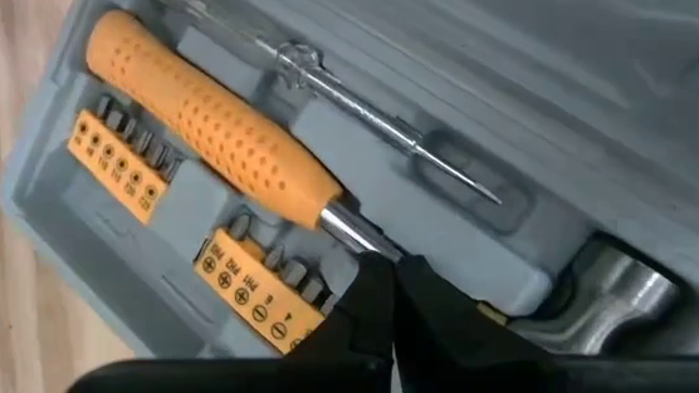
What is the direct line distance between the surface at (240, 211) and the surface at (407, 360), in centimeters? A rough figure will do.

My estimate is 7 cm.

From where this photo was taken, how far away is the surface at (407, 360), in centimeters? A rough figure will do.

It's about 8 cm away.

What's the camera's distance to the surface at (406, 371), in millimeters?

It's 84 mm away.

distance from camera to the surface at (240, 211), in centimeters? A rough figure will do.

It's roughly 13 cm from the lens.

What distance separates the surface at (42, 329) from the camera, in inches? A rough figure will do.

Depth: 7 in.

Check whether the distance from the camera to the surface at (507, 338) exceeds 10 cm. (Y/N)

N

